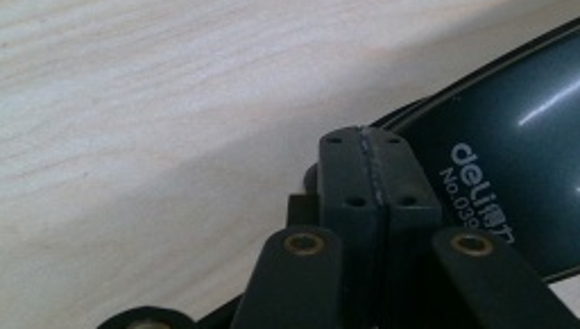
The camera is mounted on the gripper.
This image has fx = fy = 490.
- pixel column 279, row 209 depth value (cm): 13.3
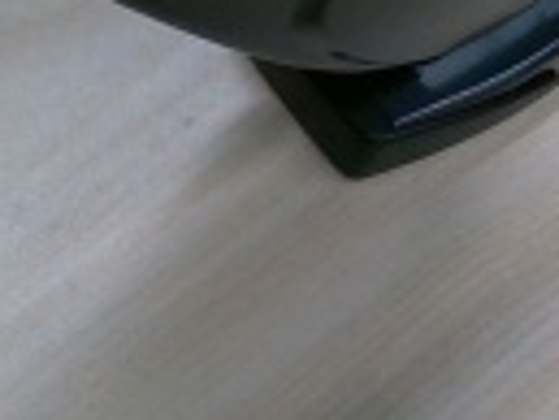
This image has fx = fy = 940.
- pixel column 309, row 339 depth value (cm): 17.2
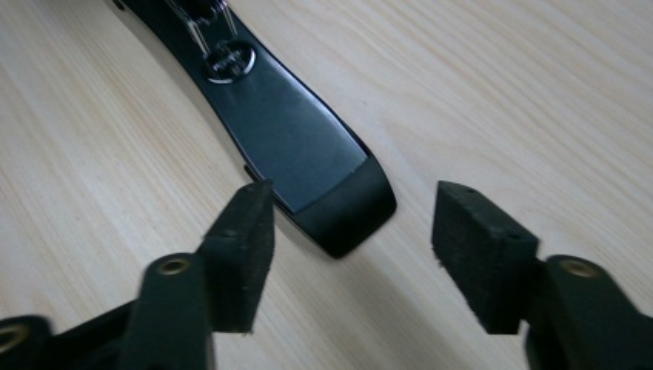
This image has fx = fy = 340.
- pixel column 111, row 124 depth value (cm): 17.4
